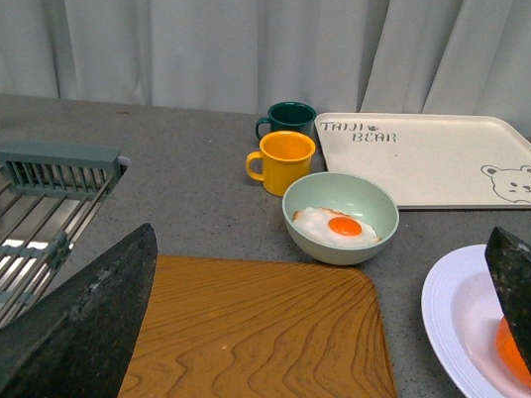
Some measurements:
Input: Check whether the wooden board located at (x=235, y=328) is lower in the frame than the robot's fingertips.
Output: yes
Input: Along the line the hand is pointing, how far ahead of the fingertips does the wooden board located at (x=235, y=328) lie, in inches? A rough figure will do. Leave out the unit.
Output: 7
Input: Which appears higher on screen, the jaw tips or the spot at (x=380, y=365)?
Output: the jaw tips
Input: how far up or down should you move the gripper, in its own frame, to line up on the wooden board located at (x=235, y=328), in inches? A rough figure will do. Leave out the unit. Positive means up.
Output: -10
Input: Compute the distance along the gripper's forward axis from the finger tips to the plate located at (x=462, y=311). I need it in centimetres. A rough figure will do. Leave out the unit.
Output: 19
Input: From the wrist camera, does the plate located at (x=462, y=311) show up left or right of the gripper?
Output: right
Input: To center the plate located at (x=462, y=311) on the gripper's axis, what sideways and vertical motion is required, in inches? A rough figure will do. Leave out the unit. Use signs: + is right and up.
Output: 7, -10
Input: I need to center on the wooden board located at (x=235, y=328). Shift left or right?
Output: left
